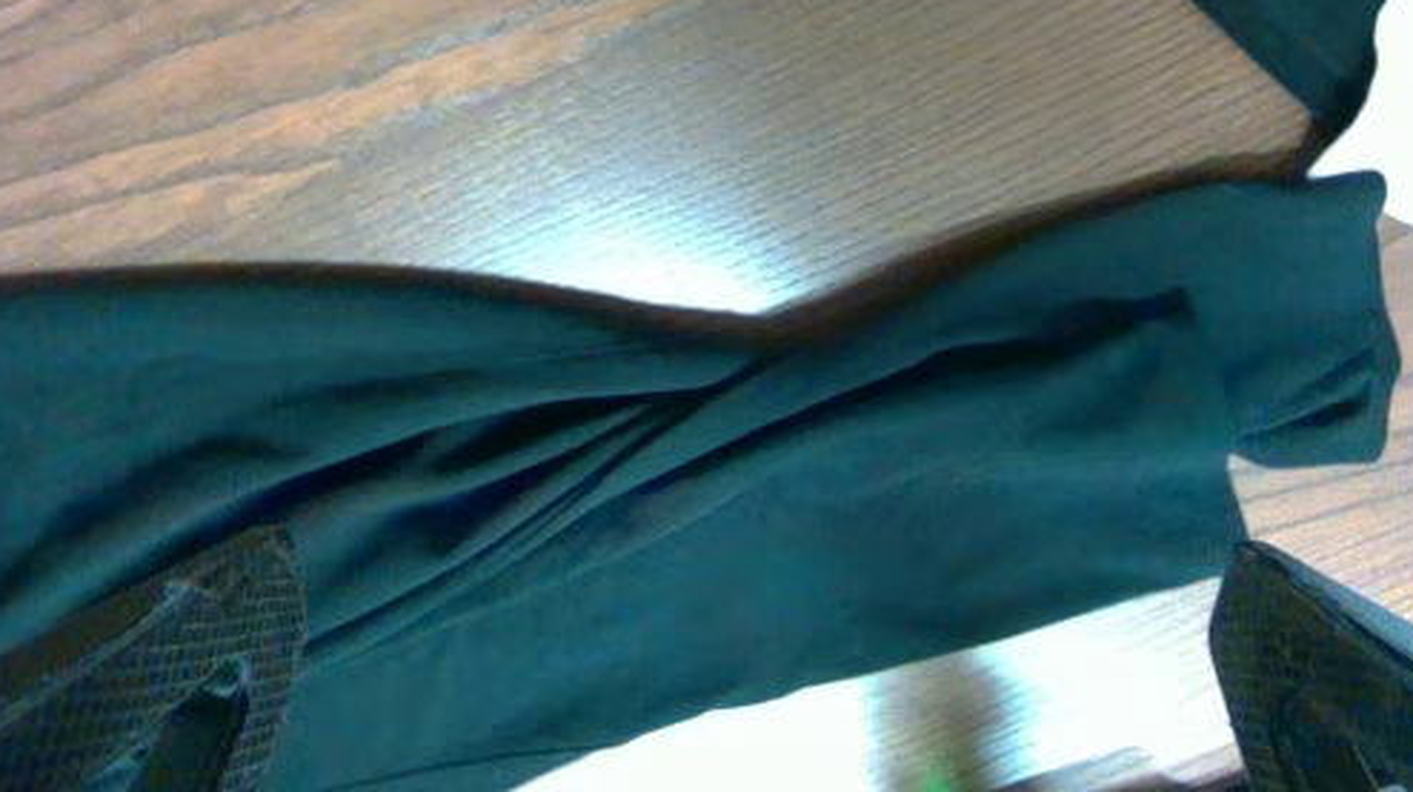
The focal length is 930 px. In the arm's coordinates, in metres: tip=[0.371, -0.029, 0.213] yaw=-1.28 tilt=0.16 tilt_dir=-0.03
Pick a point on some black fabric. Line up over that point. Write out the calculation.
Black fabric: pixel (642, 521)
Spot straight below the gripper: (727, 196)
Gap right in the picture: about -0.031 m
Gap up in the picture: about -0.114 m
Picture right, in the arm's axes = (cos(yaw), sin(yaw)) = (cos(-1.28), sin(-1.28)) = (0.287, -0.958)
Picture up, in the arm's axes = (-sin(yaw), cos(yaw)) = (0.958, 0.287)
Move = gap right * picture right + gap up * picture up = -0.031 * (0.287, -0.958) + (-0.114) * (0.958, 0.287) = (-0.118, -0.003) m
Goal = tip + move = (0.371, -0.029) + (-0.118, -0.003) = (0.253, -0.032) m
Length of the move = sqrt((-0.118)^2 + (-0.003)^2) = 0.118 m
Already lined up (within 0.02 m)? 0.118 >= 0.02, so no
